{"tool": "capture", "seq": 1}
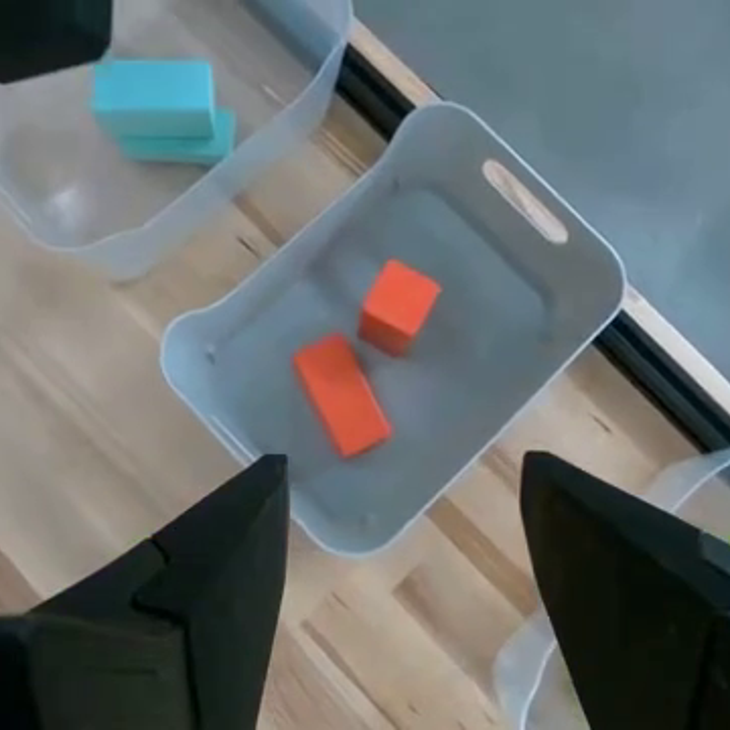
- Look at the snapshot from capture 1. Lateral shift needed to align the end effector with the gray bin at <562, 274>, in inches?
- 4.1 inches right
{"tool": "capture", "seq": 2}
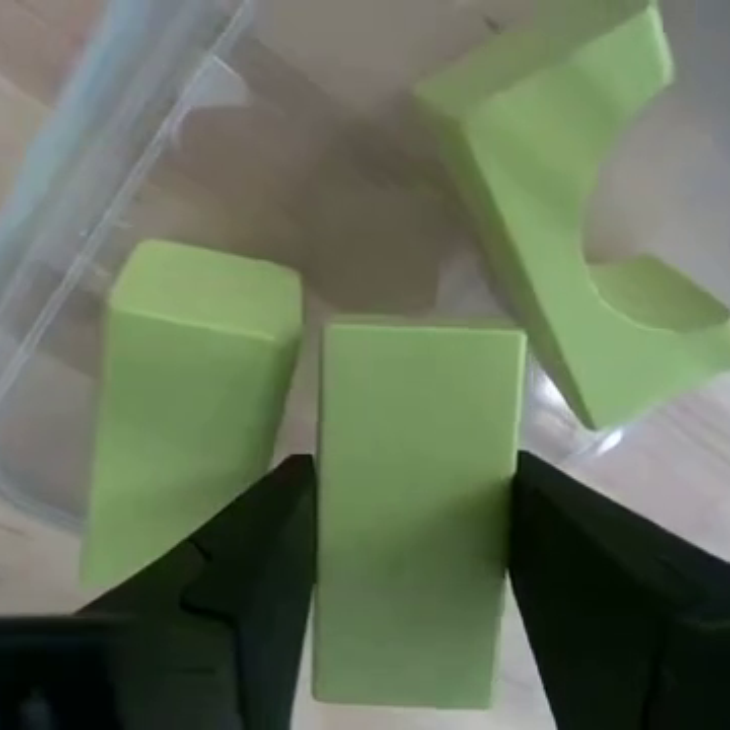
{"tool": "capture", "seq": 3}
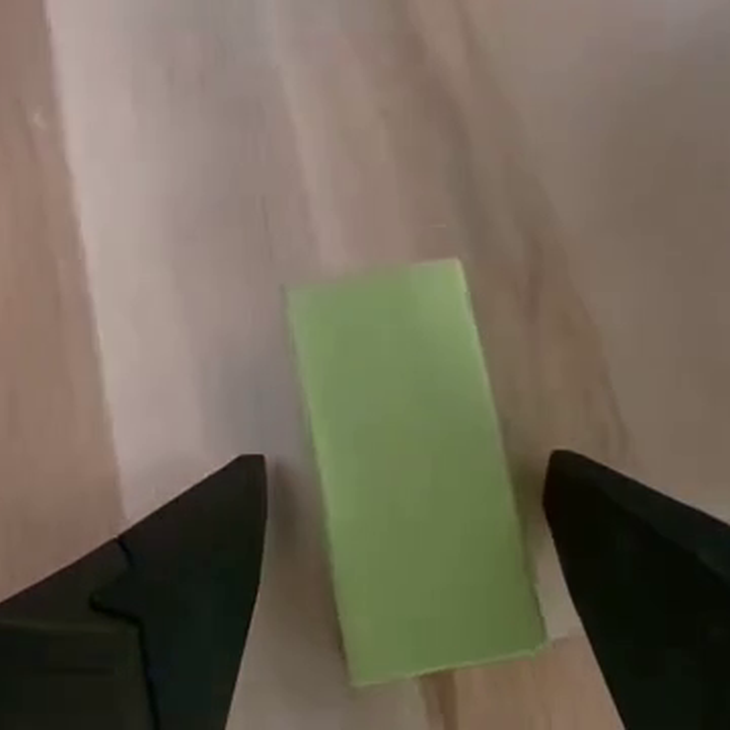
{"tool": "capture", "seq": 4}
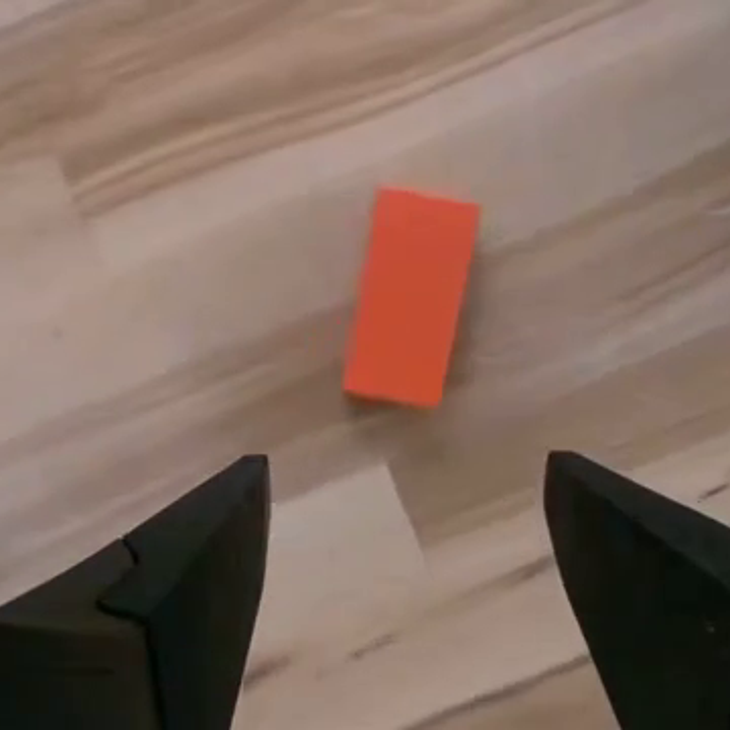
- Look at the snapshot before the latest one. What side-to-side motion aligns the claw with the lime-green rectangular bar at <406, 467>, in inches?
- 0.1 inches left
